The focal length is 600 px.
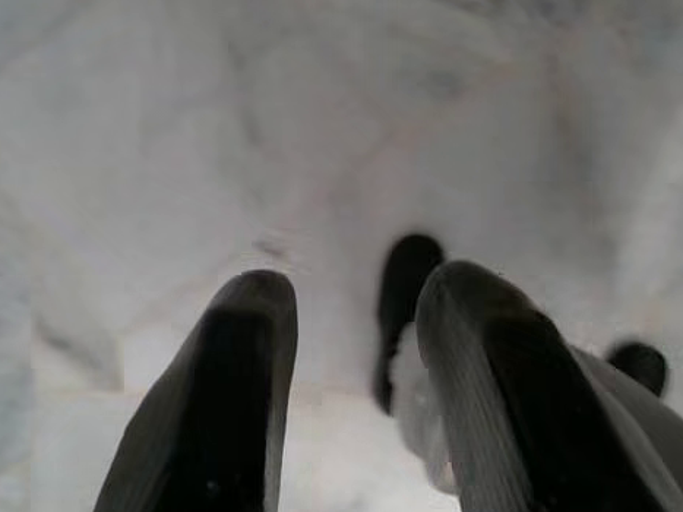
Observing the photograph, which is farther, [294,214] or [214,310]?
[294,214]

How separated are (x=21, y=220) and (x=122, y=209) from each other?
4.75 inches

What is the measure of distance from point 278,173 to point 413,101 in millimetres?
166

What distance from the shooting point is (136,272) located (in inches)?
26.14

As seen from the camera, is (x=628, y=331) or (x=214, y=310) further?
(x=628, y=331)

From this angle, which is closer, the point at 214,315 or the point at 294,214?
the point at 214,315

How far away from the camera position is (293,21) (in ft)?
2.120

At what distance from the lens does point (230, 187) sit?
658 mm

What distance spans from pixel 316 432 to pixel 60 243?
1.179 feet

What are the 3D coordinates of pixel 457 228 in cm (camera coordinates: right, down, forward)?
(12.7, -3.1, 66.8)

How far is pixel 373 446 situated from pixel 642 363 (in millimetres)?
307

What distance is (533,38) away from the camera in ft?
2.154

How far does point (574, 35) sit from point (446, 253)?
275 millimetres

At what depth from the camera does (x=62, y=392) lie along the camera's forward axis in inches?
26.57

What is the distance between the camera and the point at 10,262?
26.22 inches

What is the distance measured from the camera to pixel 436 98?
65.6 centimetres

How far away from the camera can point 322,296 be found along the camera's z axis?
0.669 meters

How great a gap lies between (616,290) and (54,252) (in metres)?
0.632

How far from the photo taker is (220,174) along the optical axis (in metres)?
0.656

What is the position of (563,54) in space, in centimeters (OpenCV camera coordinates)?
(24.3, -22.1, 66.1)

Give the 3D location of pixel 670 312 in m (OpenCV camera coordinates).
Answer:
(0.367, 0.063, 0.682)
